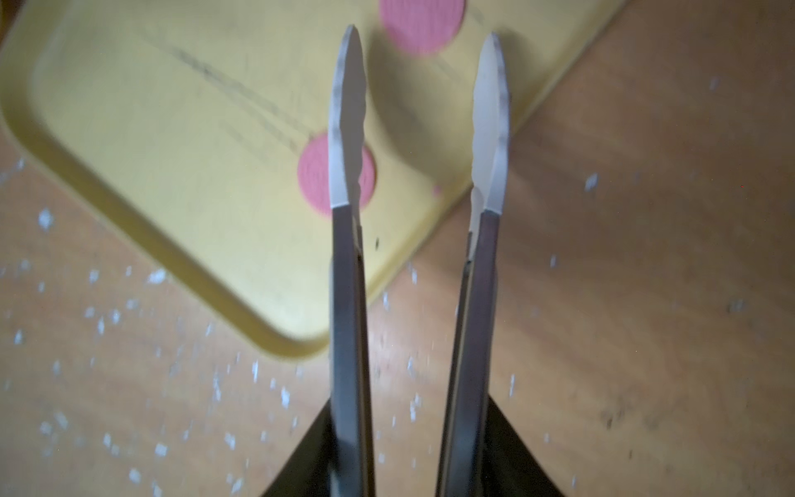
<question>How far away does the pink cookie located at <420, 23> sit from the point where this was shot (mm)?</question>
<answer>140 mm</answer>
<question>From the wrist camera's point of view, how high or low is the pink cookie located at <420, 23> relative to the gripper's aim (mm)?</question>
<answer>up by 119 mm</answer>
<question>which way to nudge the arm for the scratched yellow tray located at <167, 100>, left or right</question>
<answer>left</answer>
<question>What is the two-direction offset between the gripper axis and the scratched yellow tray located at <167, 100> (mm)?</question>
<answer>left by 130 mm; up by 86 mm</answer>
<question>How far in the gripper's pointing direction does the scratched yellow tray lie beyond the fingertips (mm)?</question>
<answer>105 mm</answer>
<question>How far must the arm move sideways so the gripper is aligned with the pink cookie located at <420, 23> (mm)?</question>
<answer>right by 8 mm</answer>
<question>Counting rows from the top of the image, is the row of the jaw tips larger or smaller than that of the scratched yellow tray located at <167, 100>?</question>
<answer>larger</answer>
